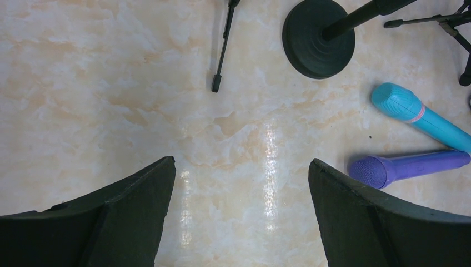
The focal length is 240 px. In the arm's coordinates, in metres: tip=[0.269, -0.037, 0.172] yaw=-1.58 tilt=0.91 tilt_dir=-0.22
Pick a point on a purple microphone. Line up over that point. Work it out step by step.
Purple microphone: at (375, 171)
Spot straight below the gripper: (205, 150)
Error right in the picture ~ 0.224 m
Error up in the picture ~ -0.028 m
Picture right, in the arm's axes = (cos(yaw), sin(yaw)) = (cos(-1.58), sin(-1.58)) = (-0.009, -1.000)
Picture up, in the arm's axes = (-sin(yaw), cos(yaw)) = (1.000, -0.009)
Move = error right * picture right + error up * picture up = 0.224 * (-0.009, -1.000) + (-0.028) * (1.000, -0.009) = (-0.030, -0.224) m
New position = tip + move = (0.269, -0.037) + (-0.030, -0.224) = (0.239, -0.261) m
Length of the move = sqrt((-0.030)**2 + (-0.224)**2) = 0.226 m
Lined up to begin with (within 0.02 m)? 0.226 >= 0.02, so no
